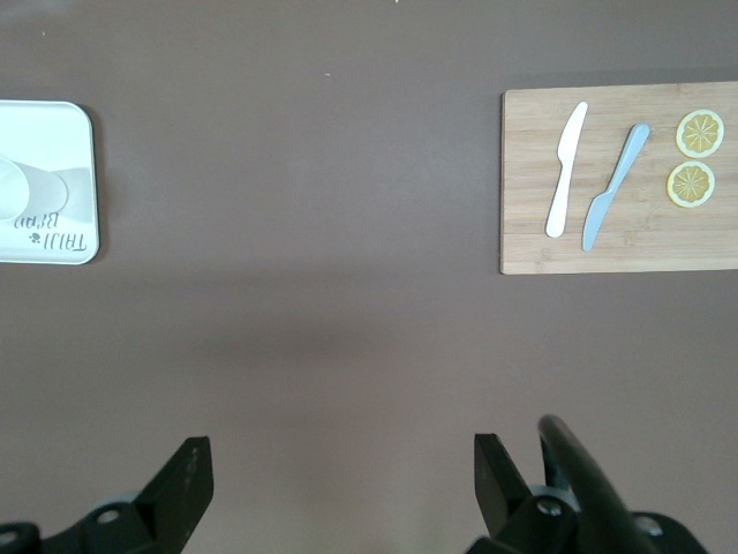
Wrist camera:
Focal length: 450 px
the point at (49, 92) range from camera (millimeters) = 601
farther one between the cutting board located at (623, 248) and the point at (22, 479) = point at (22, 479)
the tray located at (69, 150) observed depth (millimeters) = 609
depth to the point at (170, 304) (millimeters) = 638
